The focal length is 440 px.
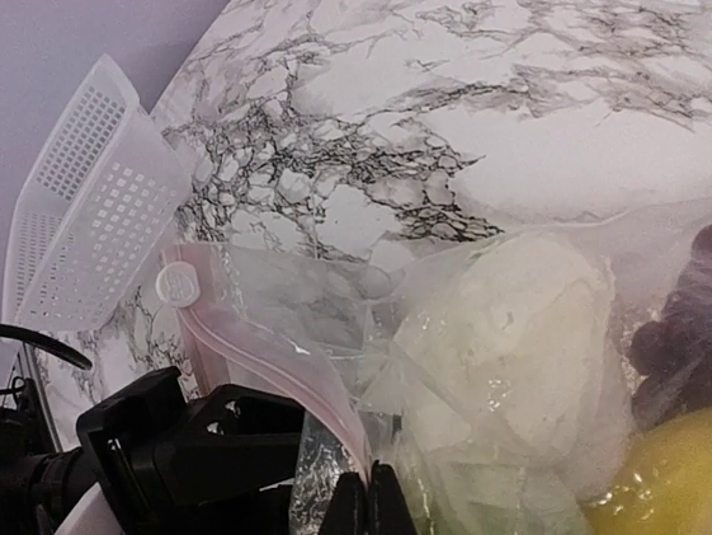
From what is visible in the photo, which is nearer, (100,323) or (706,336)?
(706,336)

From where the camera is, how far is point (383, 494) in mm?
78

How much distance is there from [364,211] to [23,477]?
23.3 cm

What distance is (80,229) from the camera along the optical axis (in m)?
0.31

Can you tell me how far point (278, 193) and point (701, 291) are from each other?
276 mm

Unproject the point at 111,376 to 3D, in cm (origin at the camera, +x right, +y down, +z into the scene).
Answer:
(-23.7, 10.6, 36.9)

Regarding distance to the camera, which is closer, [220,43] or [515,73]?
[515,73]

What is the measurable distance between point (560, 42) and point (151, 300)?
385 mm

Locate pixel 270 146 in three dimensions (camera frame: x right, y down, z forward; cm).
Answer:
(-7.0, -9.9, 34.7)

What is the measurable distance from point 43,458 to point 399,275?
0.20 metres

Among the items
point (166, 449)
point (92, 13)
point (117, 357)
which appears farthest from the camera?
point (92, 13)

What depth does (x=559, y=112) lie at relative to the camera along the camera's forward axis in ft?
0.71

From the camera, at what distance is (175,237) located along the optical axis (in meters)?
0.38

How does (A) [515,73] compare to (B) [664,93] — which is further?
(A) [515,73]

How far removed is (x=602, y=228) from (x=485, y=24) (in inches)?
6.93

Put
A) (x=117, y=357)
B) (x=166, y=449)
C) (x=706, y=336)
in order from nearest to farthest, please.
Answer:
(x=166, y=449), (x=706, y=336), (x=117, y=357)

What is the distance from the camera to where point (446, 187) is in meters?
0.24

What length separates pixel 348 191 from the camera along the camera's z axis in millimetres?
281

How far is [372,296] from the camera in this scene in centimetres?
24.2

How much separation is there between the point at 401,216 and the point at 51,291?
301 millimetres

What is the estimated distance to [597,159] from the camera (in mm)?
196

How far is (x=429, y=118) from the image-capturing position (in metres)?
0.27

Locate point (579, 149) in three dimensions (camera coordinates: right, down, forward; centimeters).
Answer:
(11.7, -6.2, 20.3)
